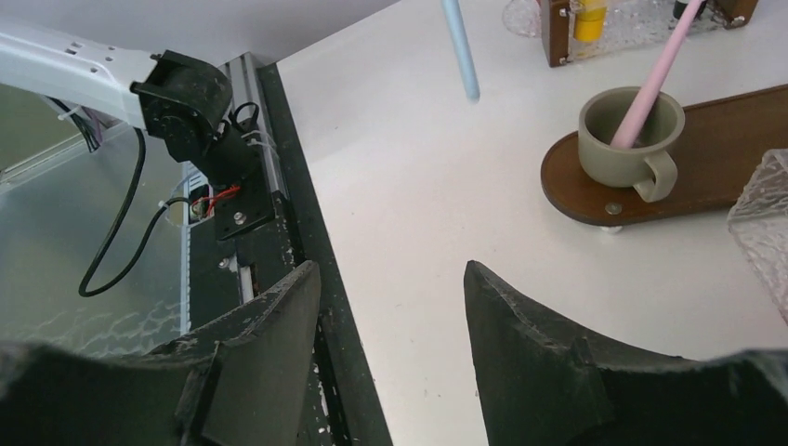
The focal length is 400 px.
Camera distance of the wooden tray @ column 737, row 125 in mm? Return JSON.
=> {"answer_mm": 312}
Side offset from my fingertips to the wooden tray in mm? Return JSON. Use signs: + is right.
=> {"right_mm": 270}
